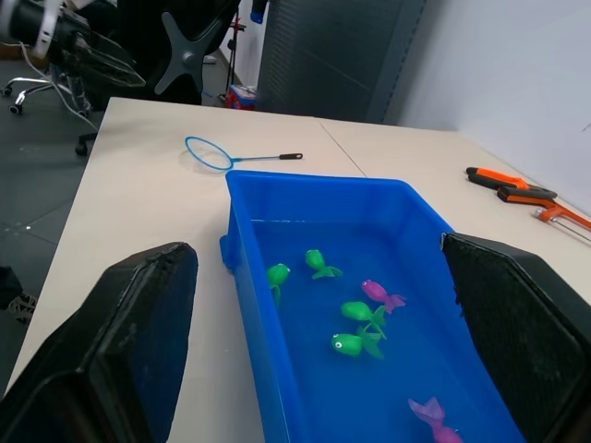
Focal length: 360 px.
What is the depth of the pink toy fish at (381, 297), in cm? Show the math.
True span ≈ 3.8 cm
Edge pixels: (361, 286), (398, 307)
Apparent span = √((398 − 361)² + (307 − 286)²) = 43 px
Distance = focal length × true span ÷ apparent span = 360 × 3.8 ÷ 43 = 31.8 cm
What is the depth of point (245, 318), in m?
0.270
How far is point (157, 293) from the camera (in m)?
0.069
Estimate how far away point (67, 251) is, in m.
0.322
